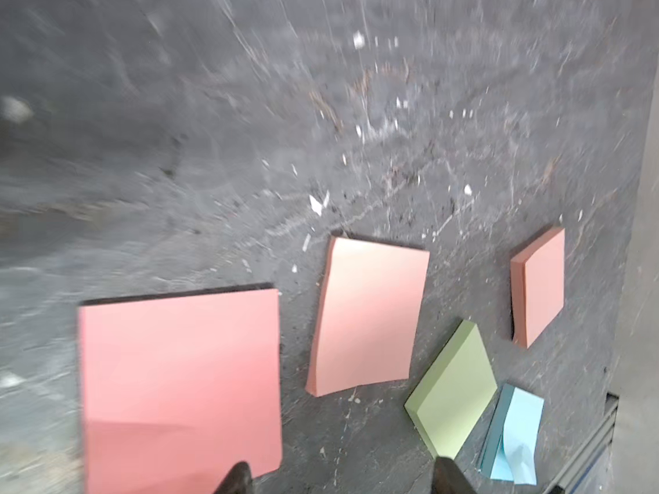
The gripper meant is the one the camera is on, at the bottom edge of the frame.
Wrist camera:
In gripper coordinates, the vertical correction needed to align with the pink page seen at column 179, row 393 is 2.2 centimeters down.
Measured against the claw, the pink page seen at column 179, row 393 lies left.
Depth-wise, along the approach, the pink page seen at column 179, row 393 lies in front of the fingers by 5.3 centimeters.
